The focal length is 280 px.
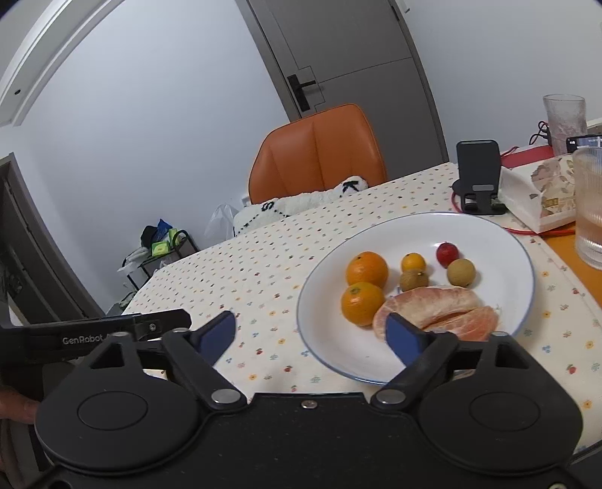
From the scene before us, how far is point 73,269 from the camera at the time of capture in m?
2.144

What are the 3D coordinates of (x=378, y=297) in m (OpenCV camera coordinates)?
(0.057, 0.040, 0.224)

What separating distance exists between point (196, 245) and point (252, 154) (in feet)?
2.679

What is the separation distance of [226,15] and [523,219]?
1.840 metres

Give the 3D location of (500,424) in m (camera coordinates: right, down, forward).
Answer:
(0.039, 0.036, 0.039)

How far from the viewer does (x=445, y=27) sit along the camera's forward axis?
2.780ft

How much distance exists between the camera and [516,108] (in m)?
0.701

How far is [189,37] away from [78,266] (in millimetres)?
2353

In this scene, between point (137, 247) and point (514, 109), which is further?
point (137, 247)

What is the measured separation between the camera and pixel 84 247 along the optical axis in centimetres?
202.7

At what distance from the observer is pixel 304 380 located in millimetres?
218

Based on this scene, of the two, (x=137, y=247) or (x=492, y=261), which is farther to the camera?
(x=137, y=247)

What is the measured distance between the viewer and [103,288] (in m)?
2.254

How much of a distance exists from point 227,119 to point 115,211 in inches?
47.33

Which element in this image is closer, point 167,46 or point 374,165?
point 374,165

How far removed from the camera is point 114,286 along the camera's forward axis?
2.233m

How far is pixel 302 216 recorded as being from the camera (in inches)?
20.93

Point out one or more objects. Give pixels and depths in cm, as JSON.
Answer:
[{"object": "phone stand", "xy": [479, 171], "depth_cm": 31.7}, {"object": "red fruit", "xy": [447, 253], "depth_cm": 24.5}, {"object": "white plate", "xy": [500, 240], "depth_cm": 21.0}, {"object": "tissue pack", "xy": [542, 195], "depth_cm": 20.2}]
